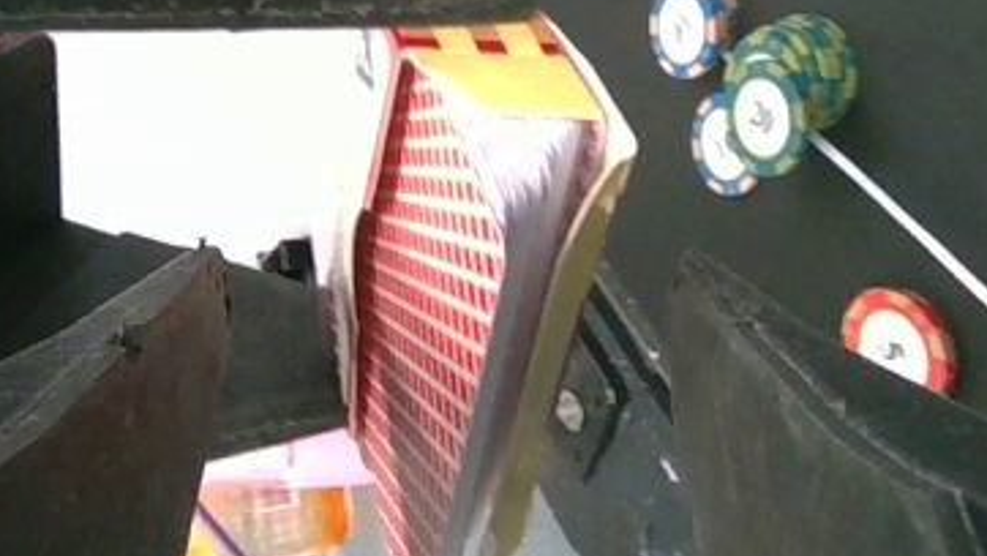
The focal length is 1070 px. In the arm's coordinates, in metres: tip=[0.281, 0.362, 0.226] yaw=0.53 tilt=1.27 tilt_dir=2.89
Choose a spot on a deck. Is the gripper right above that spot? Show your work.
Deck: at (448, 339)
Going straight down, the gripper lands at: (443, 272)
Gap right in the picture ≈ 0.030 m
Gap up in the picture ≈ 0.001 m
Picture right, in the arm's axes = (cos(yaw), sin(yaw)) = (cos(0.53), sin(0.53)) = (0.863, 0.506)
Picture up, in the arm's axes = (-sin(yaw), cos(yaw)) = (-0.506, 0.863)
Move = gap right × picture right + gap up × picture up = 0.030 × (0.863, 0.506) + 0.001 × (-0.506, 0.863) = (0.025, 0.016) m
Goal = tip + move = (0.281, 0.362) + (0.025, 0.016) = (0.306, 0.378) m
Length of the move = √(0.025² + 0.016²) = 0.030 m
Lined up (within 0.02 m)? 0.030 ≥ 0.02, so no
